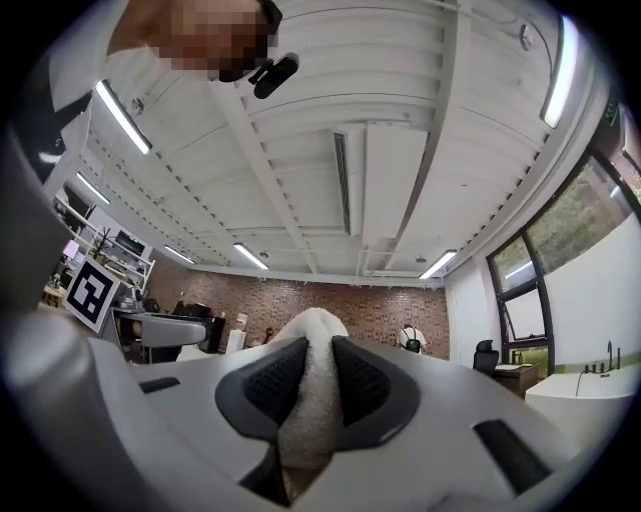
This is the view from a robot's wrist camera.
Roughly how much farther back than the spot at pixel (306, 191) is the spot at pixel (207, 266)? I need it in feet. 9.1 feet.
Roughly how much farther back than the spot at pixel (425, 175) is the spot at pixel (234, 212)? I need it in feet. 3.8 feet.
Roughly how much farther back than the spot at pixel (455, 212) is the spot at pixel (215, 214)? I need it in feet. 2.3 feet.
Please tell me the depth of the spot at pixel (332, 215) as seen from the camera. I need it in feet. 7.6 feet.
